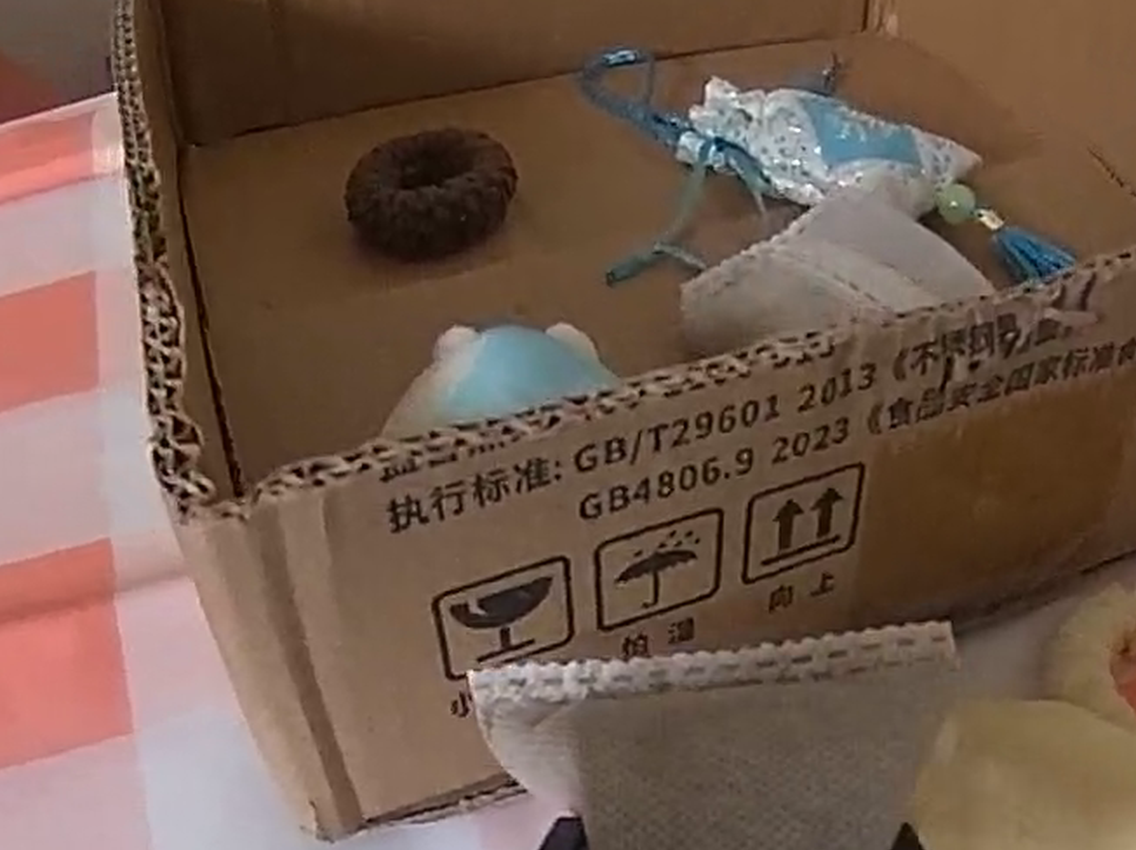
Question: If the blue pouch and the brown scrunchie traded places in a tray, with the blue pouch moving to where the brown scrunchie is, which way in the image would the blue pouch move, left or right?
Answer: left

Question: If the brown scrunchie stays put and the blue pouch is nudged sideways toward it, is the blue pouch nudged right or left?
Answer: left

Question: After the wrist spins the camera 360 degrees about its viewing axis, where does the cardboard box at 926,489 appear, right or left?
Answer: right

